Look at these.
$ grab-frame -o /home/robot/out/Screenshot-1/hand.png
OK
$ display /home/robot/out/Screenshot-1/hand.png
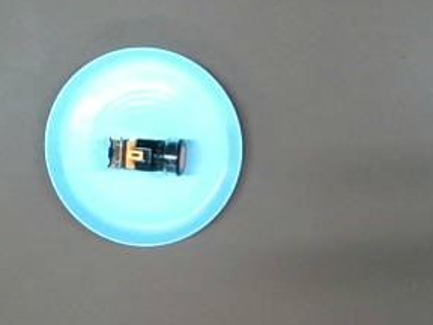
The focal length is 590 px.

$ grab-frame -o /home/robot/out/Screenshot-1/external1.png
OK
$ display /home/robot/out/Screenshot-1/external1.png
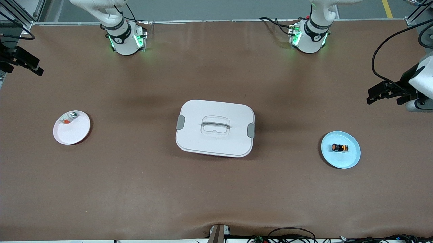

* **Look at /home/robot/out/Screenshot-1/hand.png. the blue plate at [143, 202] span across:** 18.3 cm
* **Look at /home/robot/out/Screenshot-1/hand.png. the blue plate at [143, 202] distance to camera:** 56.6 cm
